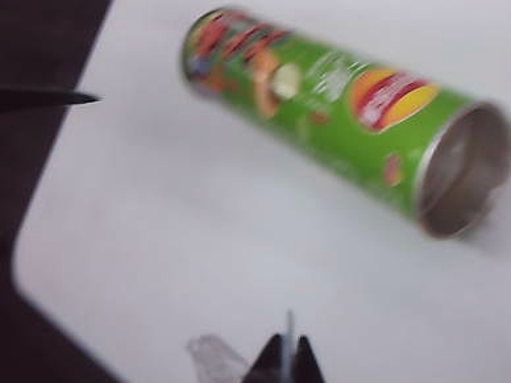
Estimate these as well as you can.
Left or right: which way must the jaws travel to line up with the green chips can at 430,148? Right
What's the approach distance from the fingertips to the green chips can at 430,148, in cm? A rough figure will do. About 15 centimetres
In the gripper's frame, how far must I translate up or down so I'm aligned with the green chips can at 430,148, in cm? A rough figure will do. Down: 6 centimetres
